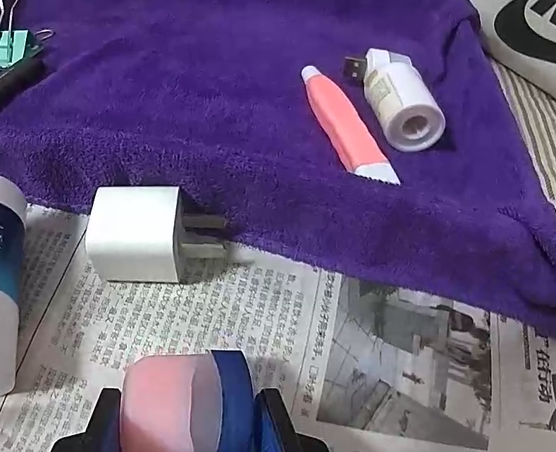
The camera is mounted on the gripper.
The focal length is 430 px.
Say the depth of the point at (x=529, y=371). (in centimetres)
About 13.5 centimetres.
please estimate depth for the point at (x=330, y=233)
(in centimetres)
About 14.2 centimetres.
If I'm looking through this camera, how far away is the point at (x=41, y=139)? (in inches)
About 5.3 inches.
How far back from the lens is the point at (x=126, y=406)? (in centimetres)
About 10.0 centimetres.
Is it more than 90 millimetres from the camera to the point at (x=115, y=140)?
Yes.
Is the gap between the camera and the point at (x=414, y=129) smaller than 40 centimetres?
Yes.
